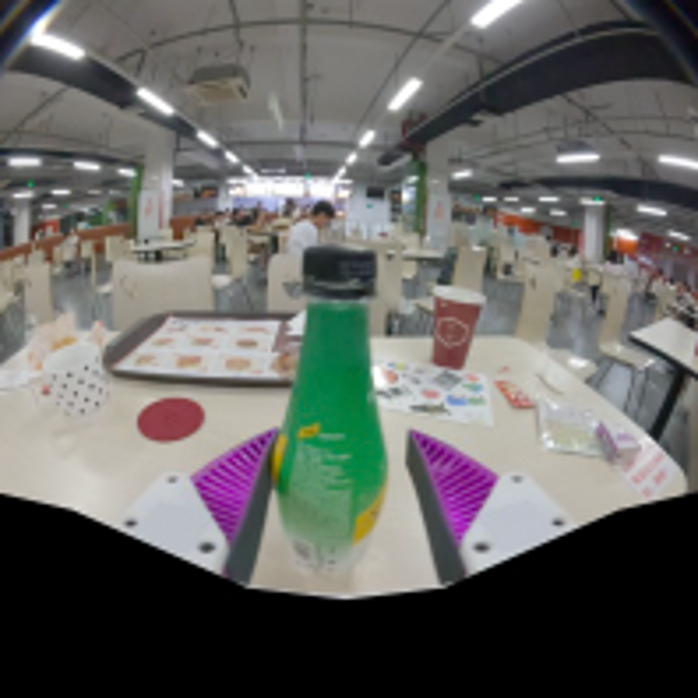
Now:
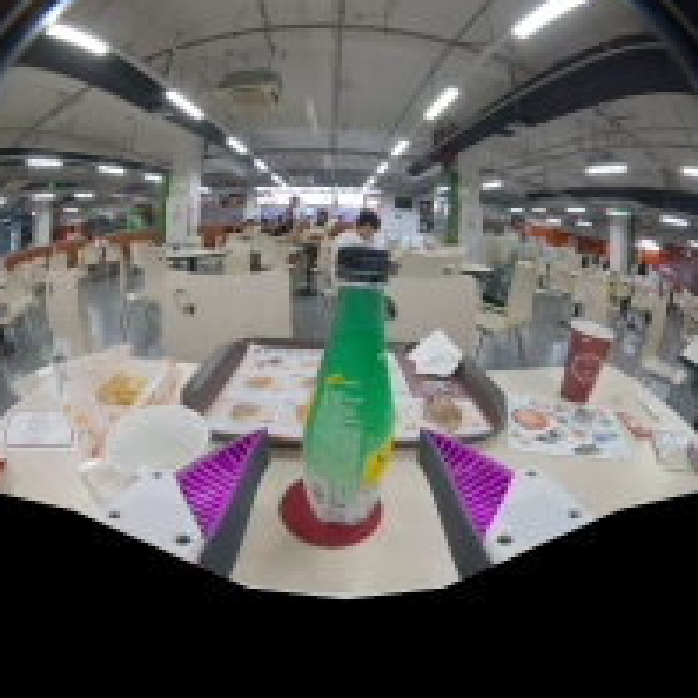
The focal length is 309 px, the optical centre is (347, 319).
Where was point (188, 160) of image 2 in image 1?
[161, 154]
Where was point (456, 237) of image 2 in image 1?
[424, 227]
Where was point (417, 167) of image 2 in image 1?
[388, 157]
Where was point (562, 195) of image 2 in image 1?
[534, 184]
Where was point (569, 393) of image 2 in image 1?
[439, 357]
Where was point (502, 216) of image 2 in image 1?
[474, 206]
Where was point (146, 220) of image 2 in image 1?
[121, 214]
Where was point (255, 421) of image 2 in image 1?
[149, 366]
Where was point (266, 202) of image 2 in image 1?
[238, 194]
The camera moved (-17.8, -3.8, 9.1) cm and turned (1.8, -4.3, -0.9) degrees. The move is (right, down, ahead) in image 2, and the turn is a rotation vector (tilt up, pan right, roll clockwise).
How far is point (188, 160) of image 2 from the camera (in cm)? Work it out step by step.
In image 1: (161, 154)
Lens distortion: too large to triangulate
Depth ≈ 529.6 cm
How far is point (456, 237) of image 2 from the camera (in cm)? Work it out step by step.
In image 1: (424, 227)
Lens distortion: too large to triangulate
Depth ≈ 657.1 cm
